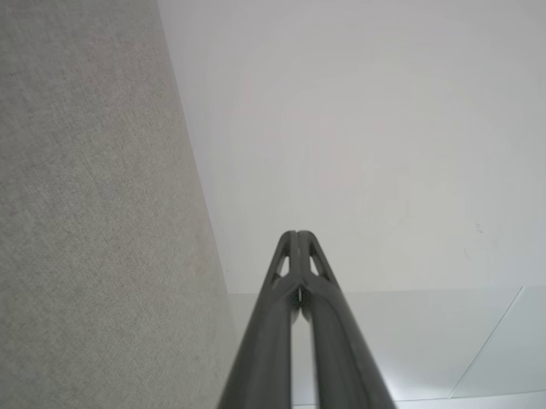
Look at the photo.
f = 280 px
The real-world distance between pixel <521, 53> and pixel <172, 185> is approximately 54.9 cm.
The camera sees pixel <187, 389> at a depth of 33.6 cm.
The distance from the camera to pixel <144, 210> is 25.7 cm.
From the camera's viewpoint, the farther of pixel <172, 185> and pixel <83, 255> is pixel <172, 185>.
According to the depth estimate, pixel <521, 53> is 38.6 cm from the camera.
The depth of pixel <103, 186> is 20.8 cm.
